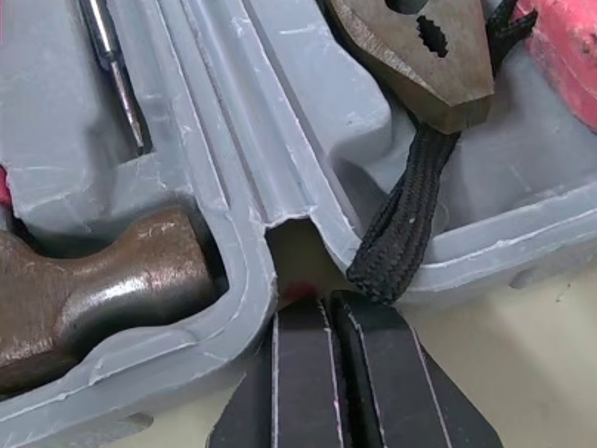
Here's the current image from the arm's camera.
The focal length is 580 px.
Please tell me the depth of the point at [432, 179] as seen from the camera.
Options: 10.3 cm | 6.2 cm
10.3 cm

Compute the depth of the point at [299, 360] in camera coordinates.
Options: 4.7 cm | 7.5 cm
7.5 cm

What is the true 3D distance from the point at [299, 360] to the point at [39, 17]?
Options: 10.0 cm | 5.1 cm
10.0 cm

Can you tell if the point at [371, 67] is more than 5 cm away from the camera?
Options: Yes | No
Yes

